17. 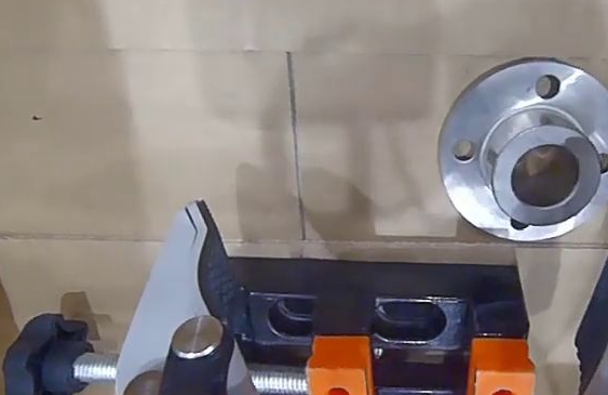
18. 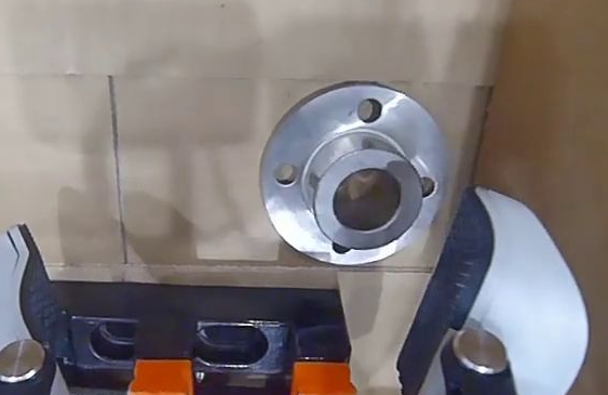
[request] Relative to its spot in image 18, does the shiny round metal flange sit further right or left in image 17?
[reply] Right.
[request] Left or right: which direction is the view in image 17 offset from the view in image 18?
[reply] Left.
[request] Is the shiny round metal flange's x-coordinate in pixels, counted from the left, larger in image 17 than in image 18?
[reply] Yes.
